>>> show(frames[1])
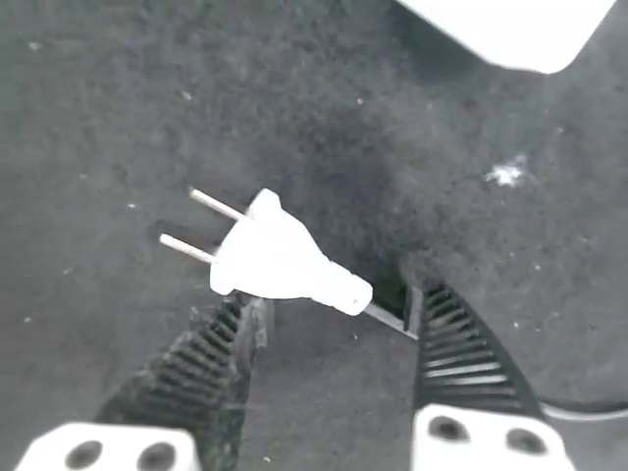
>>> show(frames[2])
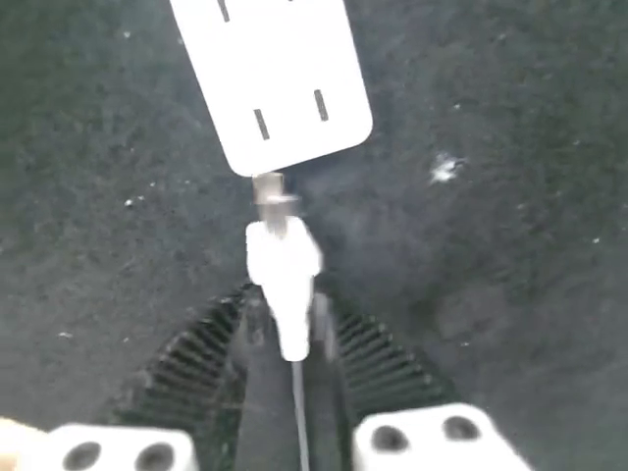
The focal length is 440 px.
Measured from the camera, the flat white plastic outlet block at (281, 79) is 96 millimetres away.
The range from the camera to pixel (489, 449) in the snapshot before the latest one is 72 millimetres.
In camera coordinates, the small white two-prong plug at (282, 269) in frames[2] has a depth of 109 millimetres.
